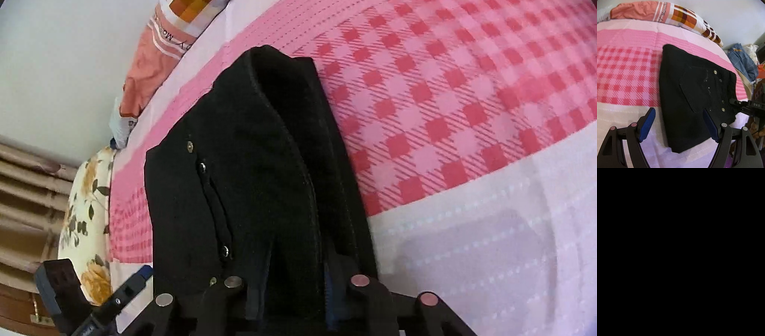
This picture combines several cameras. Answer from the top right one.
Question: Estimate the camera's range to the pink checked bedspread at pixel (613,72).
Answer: Approximately 12.5 centimeters

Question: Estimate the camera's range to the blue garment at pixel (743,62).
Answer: Approximately 66.7 centimeters

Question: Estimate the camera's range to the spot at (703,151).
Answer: Approximately 12.9 centimeters

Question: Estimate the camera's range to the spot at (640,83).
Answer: Approximately 14.7 centimeters

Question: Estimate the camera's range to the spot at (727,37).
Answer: Approximately 66.5 centimeters

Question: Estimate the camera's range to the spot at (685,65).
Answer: Approximately 18.0 centimeters

